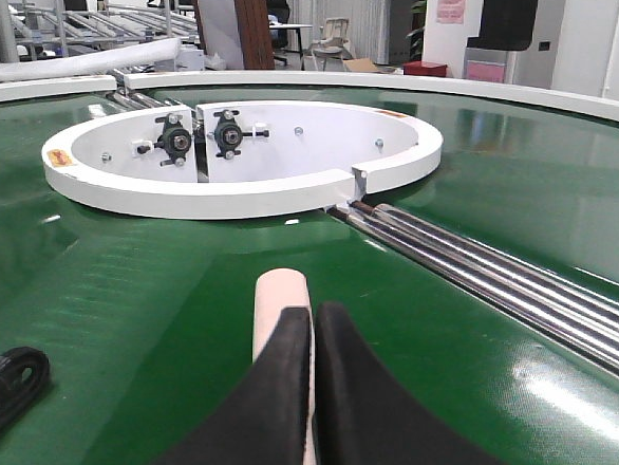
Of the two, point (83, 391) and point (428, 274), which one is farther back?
point (428, 274)
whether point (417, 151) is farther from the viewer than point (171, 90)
No.
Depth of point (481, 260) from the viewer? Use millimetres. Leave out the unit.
544
